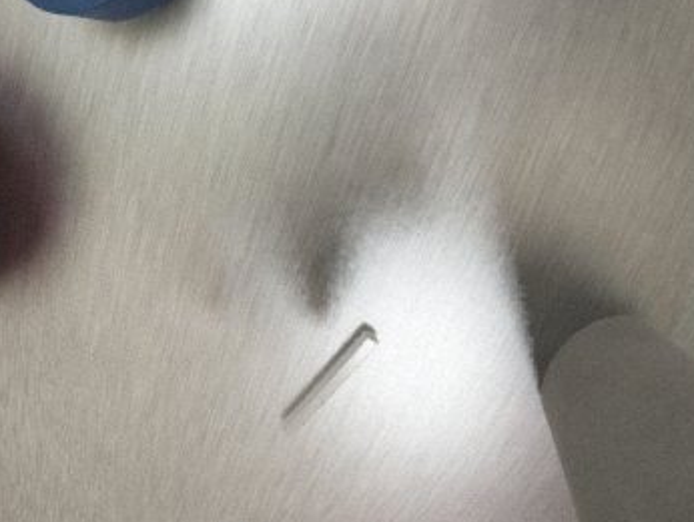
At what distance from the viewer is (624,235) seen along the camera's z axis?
5.54 inches

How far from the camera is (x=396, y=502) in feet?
0.576

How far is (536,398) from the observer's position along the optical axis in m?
0.160

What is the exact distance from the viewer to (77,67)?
0.122 metres

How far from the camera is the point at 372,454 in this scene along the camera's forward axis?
167mm

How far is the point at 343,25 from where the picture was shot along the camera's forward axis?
0.121 metres

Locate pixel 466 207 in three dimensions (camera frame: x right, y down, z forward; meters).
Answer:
(0.032, -0.014, 0.138)

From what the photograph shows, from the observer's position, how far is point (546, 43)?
12.2 centimetres

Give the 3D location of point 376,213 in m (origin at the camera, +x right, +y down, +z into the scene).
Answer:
(0.008, -0.013, 0.138)

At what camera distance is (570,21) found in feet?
0.393

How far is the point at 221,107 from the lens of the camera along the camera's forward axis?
0.127 metres

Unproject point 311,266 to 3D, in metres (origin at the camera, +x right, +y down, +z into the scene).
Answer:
(-0.010, 0.001, 0.143)
